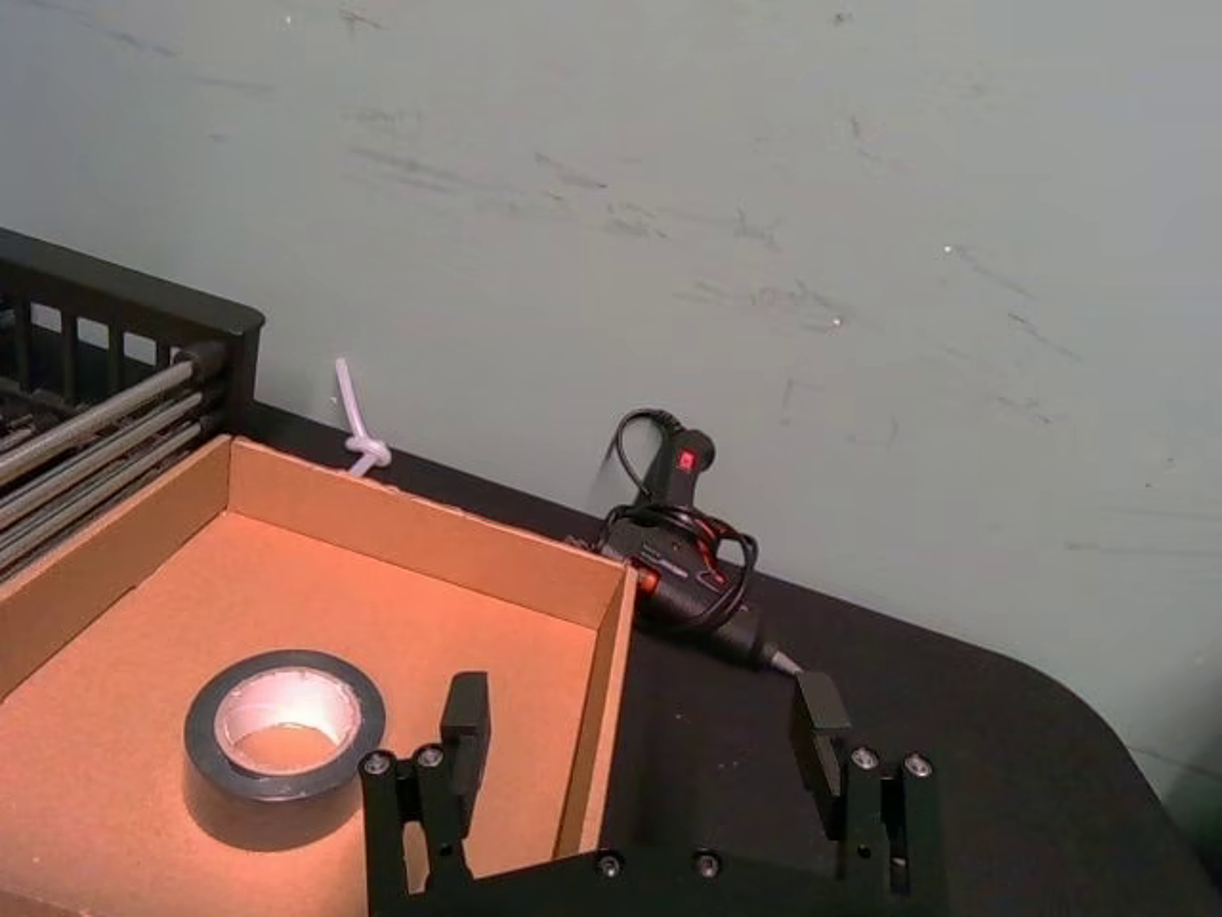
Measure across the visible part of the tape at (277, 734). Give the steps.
Physical span ≈ 6.3 cm
Opposite edges: (284, 650), (284, 849)
Apparent span = 849 − 650 = 199 px
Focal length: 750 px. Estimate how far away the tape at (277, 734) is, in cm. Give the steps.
Depth = focal length × physical span / apparent span = 750 × 6.3 / 199 = 23.7 cm
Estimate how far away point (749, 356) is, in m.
0.40
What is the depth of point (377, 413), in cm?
45.0
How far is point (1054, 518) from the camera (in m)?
0.42
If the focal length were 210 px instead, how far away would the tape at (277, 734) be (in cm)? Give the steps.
Depth = focal length × physical span / apparent span = 210 × 6.3 / 199 = 6.6 cm
